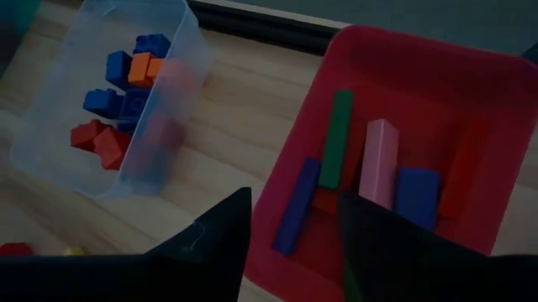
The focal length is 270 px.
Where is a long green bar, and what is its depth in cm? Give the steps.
Pixel: (342, 104)
Edges: (328, 187), (345, 89)
Span in the image = √((345 - 328)² + (187 - 89)²) = 99 px
Actual span ≈ 7.4 cm
Distance = focal length × actual span / span in the image = 270 × 7.4 / 99 = 20.2 cm
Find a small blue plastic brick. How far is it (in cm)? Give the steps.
Pixel: (294, 217)
Edges: (281, 252), (315, 159)
Span in the image = √((315 - 281)² + (252 - 159)²) = 99 px
Actual span ≈ 7.3 cm
Distance = focal length × actual span / span in the image = 270 × 7.3 / 99 = 19.9 cm
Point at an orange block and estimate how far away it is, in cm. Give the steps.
Pixel: (139, 79)
Edges: (140, 86), (141, 53)
Span in the image = √((141 - 140)² + (86 - 53)²) = 33 px
Actual span ≈ 3.5 cm
Distance = focal length × actual span / span in the image = 270 × 3.5 / 33 = 28.6 cm
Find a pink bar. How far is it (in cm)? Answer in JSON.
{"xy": [376, 185], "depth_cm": 18.7}
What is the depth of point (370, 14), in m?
0.257
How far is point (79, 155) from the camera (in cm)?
30.7
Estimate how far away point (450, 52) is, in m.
0.174
